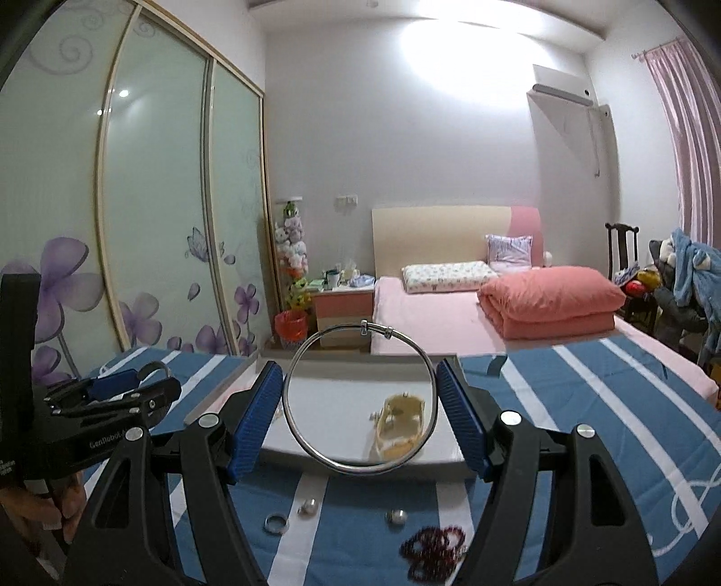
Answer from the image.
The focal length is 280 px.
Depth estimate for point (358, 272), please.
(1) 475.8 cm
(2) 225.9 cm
2
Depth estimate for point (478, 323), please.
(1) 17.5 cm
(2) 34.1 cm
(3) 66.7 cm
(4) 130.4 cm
4
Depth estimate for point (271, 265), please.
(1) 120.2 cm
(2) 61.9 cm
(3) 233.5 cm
3
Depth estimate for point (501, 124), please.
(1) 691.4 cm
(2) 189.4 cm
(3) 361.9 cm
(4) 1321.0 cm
2
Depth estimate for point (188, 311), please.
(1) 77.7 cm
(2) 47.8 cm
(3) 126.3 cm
3
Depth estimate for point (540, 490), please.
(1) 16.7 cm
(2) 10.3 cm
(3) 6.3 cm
1
